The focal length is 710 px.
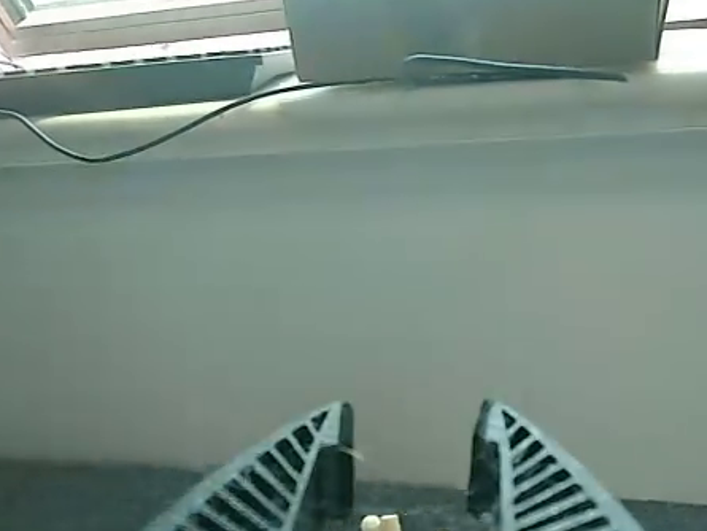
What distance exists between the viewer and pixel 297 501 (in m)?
0.102

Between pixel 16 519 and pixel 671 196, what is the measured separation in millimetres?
485

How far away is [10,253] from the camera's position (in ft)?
1.688

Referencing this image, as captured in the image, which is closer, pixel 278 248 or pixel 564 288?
pixel 564 288

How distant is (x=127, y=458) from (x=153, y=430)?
41 mm

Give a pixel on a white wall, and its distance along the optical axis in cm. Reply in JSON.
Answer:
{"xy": [382, 288], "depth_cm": 43.4}

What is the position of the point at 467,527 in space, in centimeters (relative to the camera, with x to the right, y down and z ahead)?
(7.2, 16.6, 44.7)

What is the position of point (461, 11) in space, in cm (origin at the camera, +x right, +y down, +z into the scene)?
(5.0, -11.7, 33.2)

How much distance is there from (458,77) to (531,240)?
3.98 inches

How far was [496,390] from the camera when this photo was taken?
0.439 meters

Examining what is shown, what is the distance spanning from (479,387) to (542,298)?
7.5cm

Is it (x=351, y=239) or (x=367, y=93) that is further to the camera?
(x=351, y=239)

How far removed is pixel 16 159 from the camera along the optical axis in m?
0.453

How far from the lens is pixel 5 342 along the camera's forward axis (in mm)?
551

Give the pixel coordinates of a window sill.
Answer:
(351, 102)

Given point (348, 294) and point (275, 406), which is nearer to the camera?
point (348, 294)

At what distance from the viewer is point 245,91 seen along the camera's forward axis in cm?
40.5

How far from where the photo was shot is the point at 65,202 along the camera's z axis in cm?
48.2

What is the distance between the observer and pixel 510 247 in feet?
1.302
